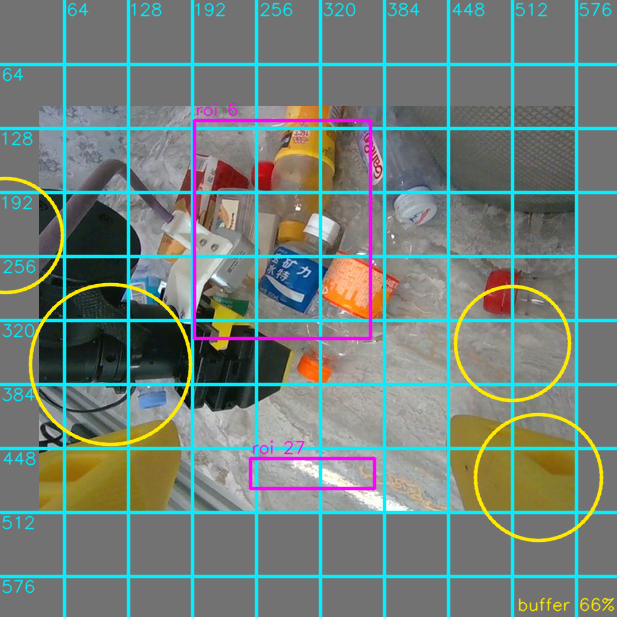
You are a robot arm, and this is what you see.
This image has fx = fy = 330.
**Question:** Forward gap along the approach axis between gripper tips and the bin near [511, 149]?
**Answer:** ~14.1 centimeters

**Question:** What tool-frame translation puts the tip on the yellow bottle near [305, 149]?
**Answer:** left 0.5 centimeters; up 7.6 centimeters; forward 28.7 centimeters

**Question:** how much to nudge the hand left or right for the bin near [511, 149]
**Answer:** right 11.7 centimeters

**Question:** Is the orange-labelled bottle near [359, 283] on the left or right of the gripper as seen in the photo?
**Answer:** right

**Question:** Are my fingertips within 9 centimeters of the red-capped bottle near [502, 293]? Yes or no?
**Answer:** no

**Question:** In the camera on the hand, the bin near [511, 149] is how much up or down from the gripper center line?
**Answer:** up 7.5 centimeters

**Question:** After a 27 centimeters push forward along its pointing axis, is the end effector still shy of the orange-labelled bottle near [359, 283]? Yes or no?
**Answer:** no

